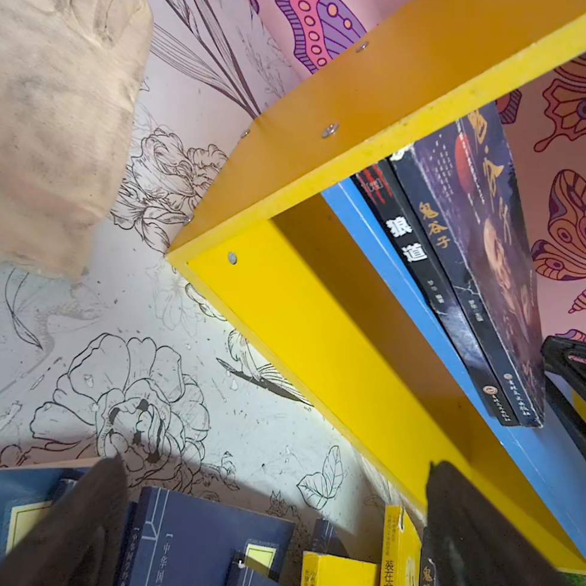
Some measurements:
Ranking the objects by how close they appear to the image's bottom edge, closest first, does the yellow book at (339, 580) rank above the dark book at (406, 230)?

yes

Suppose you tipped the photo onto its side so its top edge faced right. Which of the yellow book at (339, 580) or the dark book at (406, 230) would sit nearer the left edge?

the yellow book

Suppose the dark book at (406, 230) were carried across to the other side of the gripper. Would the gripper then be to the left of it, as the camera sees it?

no

